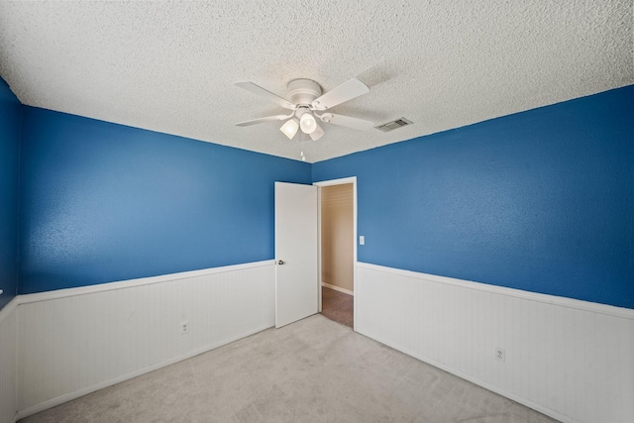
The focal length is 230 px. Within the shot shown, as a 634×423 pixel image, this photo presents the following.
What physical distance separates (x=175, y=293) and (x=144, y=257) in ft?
1.63

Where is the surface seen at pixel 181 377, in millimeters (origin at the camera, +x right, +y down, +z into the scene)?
(-1268, 1560, 2191)

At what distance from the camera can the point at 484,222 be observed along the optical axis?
215cm

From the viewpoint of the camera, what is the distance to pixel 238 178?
118 inches

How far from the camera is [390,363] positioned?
7.91 feet

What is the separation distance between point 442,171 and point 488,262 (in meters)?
0.96

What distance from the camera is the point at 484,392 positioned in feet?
6.59

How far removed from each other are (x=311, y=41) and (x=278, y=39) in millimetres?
163

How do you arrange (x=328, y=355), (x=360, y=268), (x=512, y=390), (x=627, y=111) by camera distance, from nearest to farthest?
(x=627, y=111), (x=512, y=390), (x=328, y=355), (x=360, y=268)

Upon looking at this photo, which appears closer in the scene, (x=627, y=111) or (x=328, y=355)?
(x=627, y=111)

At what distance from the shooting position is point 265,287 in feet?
10.4

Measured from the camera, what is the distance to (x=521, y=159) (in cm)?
197

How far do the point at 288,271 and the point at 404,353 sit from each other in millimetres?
1726

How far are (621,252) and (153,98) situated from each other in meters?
3.49

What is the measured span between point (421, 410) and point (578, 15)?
8.35 ft

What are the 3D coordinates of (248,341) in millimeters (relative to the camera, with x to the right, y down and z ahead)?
(-833, 1570, 2828)

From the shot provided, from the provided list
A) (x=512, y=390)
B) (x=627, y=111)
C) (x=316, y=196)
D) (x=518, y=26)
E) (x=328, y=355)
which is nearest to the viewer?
(x=518, y=26)

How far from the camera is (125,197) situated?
2209mm

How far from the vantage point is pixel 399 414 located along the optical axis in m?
1.77

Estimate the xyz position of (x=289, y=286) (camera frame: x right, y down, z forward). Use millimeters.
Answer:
(-391, 1082, 3359)

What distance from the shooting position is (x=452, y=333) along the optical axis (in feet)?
7.48

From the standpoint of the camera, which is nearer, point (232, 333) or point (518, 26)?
point (518, 26)

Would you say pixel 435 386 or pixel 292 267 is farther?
pixel 292 267
